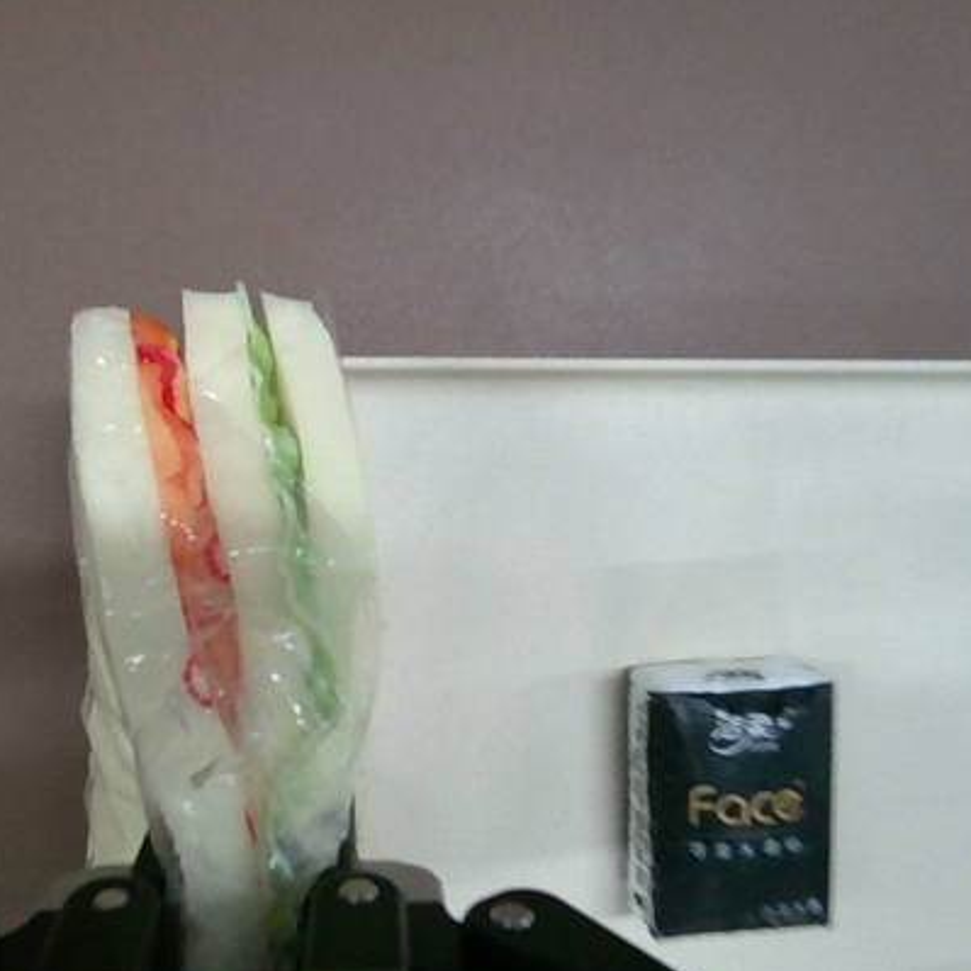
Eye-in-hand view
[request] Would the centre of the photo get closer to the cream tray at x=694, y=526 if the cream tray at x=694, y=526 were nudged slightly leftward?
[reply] yes
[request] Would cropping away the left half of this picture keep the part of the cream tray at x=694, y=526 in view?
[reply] yes
